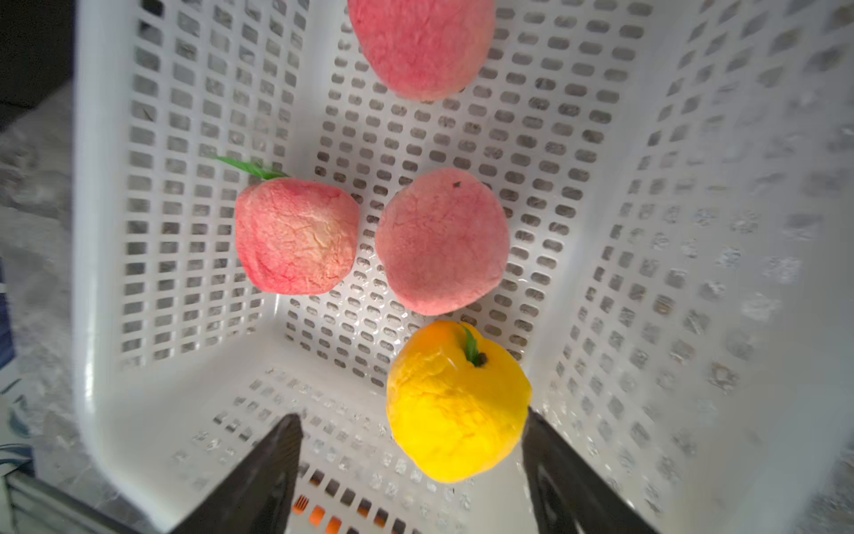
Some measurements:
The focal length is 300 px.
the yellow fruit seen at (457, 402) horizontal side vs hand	right
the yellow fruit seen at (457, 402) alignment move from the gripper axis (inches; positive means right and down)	1, 1
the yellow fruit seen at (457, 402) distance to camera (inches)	5
